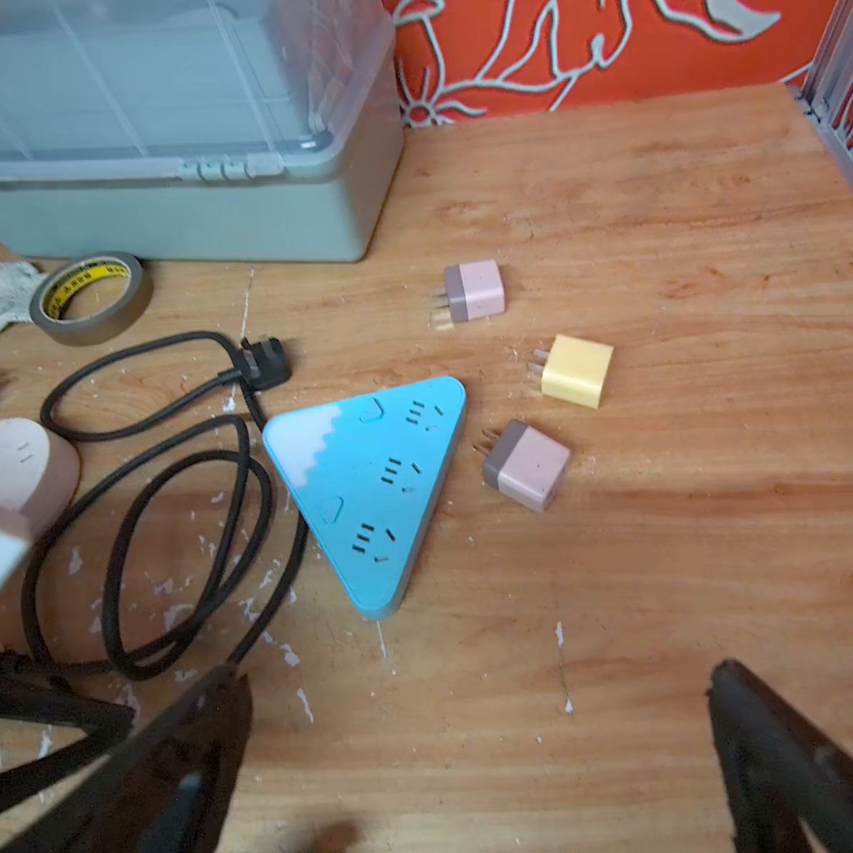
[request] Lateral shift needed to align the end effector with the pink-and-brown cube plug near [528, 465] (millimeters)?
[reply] 32 mm to the right
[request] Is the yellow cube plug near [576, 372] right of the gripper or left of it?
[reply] right
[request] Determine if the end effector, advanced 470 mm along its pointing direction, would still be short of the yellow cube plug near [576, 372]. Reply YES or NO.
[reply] NO
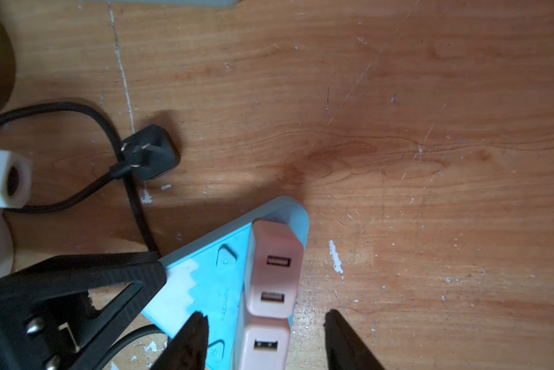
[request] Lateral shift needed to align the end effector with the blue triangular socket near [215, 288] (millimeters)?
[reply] 36 mm to the left
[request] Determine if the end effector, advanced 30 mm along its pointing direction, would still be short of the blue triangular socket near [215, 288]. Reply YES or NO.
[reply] YES
